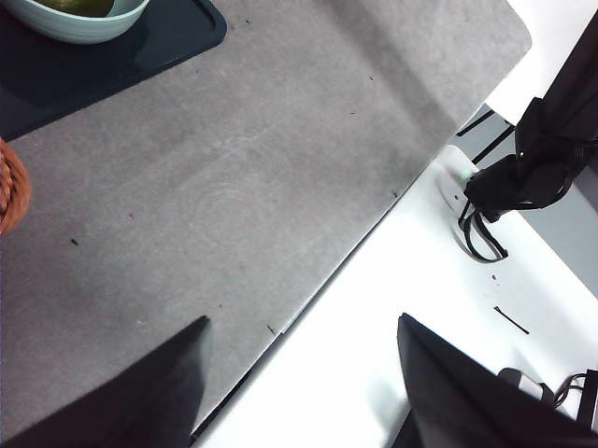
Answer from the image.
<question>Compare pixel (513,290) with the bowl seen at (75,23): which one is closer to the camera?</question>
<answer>The bowl seen at (75,23)</answer>
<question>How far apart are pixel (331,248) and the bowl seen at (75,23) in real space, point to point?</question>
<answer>0.277m</answer>
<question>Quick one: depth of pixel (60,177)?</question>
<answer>0.308m</answer>
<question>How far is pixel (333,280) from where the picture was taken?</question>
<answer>0.394m</answer>
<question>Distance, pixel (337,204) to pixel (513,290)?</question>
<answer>0.253m</answer>
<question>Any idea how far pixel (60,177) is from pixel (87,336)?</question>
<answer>0.116m</answer>
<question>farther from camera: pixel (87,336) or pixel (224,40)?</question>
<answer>Pixel (224,40)</answer>
